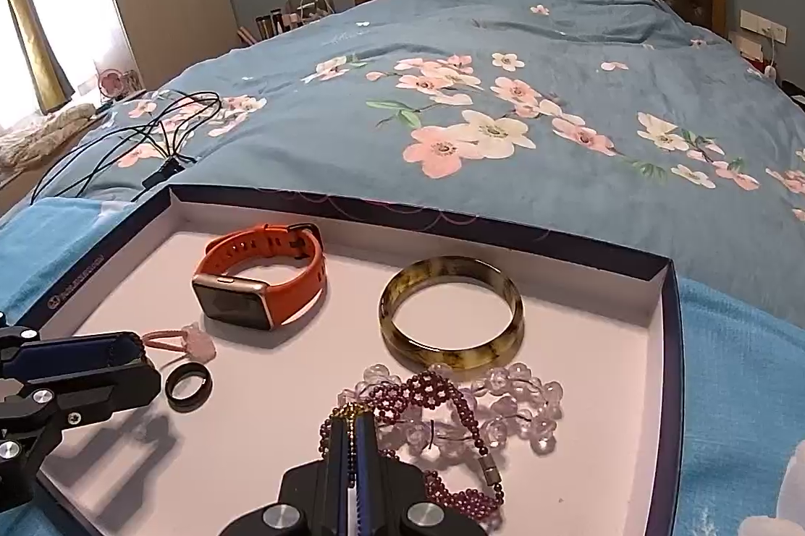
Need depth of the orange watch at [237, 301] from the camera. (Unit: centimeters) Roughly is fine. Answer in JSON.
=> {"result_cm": 20}
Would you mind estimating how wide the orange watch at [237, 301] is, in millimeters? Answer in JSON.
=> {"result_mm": 63}
